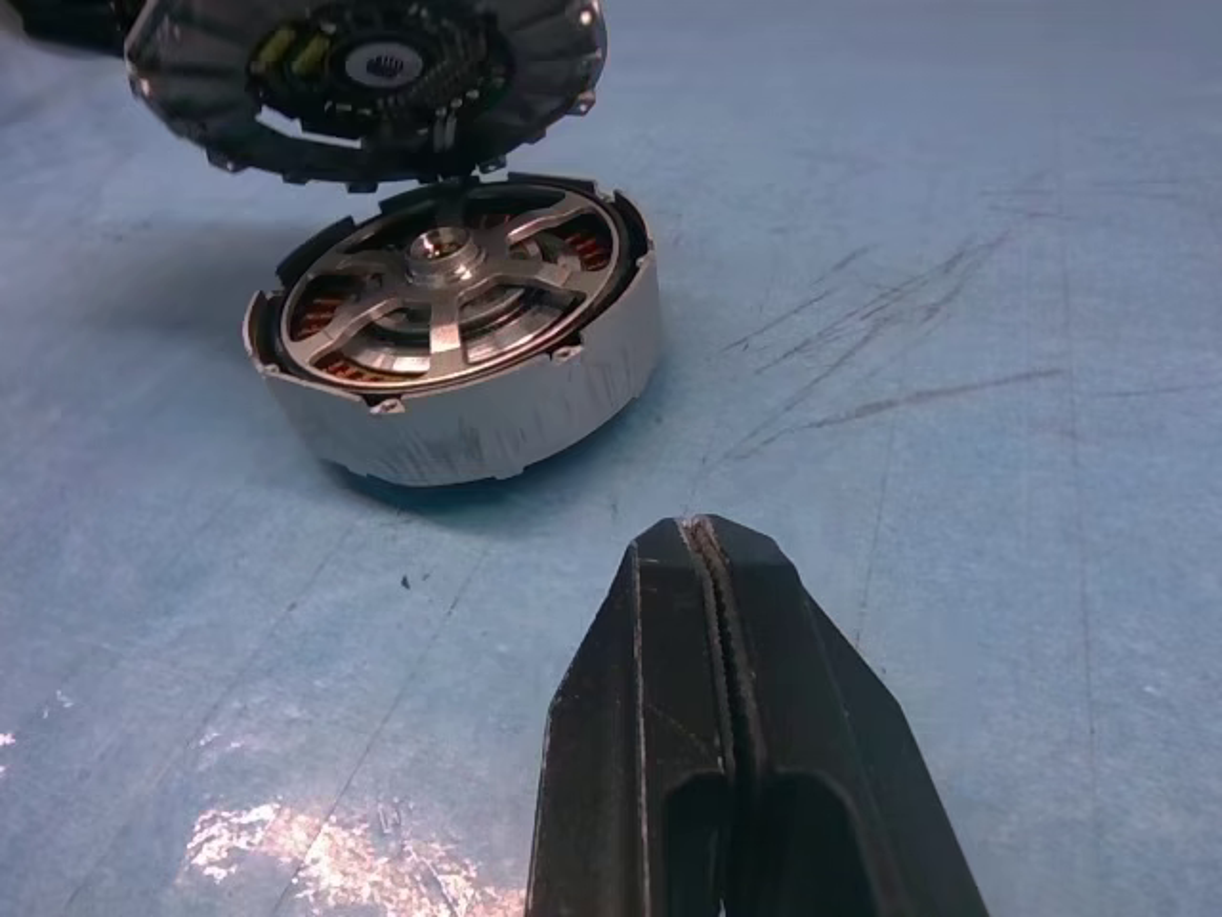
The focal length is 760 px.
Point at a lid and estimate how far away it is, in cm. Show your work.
Position in the image: (363, 67)
Edge pixels: (140, 95), (592, 95)
Span in pixels = 592 - 140 = 452 px
Actual span ≈ 9.4 cm
Distance from the camera = focal length * actual span / span in pixels = 760 * 9.4 / 452 = 15.8 cm
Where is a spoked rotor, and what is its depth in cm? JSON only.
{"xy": [443, 285], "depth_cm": 17.1}
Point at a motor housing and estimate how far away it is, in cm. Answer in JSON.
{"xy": [476, 432], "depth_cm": 15.3}
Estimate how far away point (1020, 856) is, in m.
0.11
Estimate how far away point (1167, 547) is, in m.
0.14
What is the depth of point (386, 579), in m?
0.16
